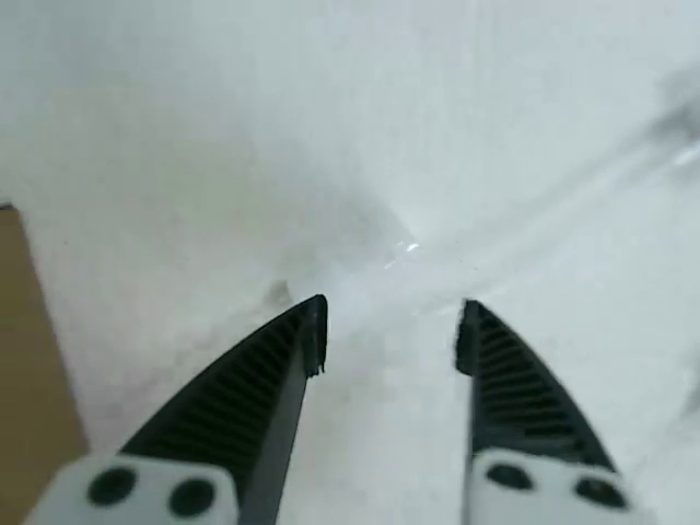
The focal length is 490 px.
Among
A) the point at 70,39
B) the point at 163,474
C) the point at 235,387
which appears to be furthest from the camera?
the point at 70,39

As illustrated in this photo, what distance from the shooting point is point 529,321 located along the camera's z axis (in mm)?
182

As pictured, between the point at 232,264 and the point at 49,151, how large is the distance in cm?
7.6

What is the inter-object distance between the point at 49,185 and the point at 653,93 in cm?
21.7

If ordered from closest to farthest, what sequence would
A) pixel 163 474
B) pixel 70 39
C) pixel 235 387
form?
pixel 163 474 → pixel 235 387 → pixel 70 39

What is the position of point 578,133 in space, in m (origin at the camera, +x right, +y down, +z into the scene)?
(0.078, -0.046, 0.175)

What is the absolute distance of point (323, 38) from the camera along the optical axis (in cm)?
17.4

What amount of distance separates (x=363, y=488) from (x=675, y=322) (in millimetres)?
132

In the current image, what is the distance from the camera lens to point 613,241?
0.179m

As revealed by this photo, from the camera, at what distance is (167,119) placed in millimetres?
176

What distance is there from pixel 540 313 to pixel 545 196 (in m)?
0.043

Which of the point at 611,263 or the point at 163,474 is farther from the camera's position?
the point at 611,263

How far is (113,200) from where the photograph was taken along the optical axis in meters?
0.179

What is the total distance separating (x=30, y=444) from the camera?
0.519 feet

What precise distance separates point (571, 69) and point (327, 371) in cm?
13.9

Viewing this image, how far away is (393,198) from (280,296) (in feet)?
0.181

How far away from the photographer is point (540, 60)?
17.3cm

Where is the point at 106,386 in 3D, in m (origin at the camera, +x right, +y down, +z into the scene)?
(-0.095, 0.047, 0.187)

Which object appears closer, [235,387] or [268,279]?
[235,387]

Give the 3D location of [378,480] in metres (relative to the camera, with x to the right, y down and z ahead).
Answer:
(0.008, 0.083, 0.190)

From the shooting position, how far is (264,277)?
0.183m

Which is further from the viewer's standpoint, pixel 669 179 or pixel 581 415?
pixel 669 179

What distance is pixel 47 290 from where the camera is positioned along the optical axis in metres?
0.180
